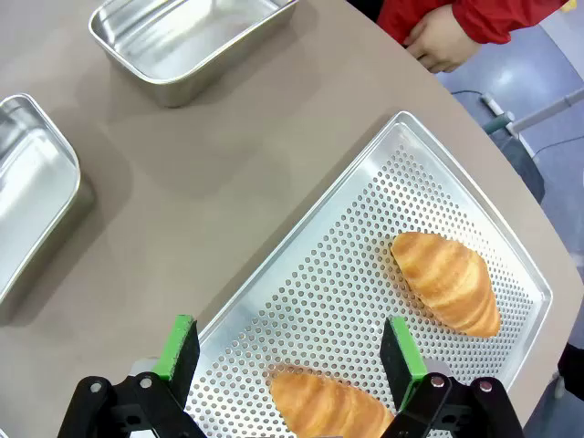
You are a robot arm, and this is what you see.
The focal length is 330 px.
Operator: Report the depth value at the perforated metal tray at [365, 237].
Robot: About 0.285 meters.
Operator: Estimate depth: the point at [494, 318].
Robot: About 0.264 meters.
Operator: For this image, determine the depth of the point at [64, 198].
Robot: About 0.227 meters.
Operator: How far does the point at [234, 401] lie from the point of view of this shot?
Robot: About 0.240 meters.
Operator: What distance is the point at [194, 83] from the camera at?
Robot: About 0.241 meters.
Operator: The perforated metal tray at [365, 237] and the point at [64, 198]: distance?
Robot: About 0.261 meters.
Operator: I'm wondering how far the point at [436, 290] is from the point at [234, 401].
Robot: About 0.190 meters.
Operator: how far away is the point at [161, 207] from the camera in this shot
Robot: About 0.253 meters.
